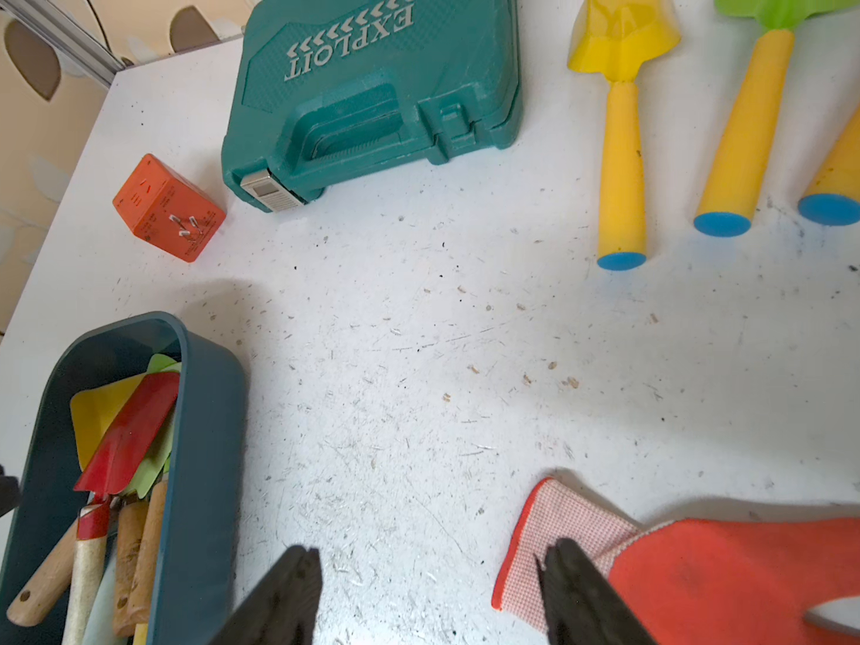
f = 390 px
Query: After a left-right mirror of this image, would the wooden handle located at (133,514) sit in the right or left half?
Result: right
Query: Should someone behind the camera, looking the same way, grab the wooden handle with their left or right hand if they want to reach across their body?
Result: right
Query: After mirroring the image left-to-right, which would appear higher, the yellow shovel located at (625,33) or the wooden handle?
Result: the yellow shovel
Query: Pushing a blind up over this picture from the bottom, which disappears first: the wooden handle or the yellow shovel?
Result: the wooden handle
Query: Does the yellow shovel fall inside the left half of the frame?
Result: no
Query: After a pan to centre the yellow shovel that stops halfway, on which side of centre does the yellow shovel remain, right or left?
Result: right
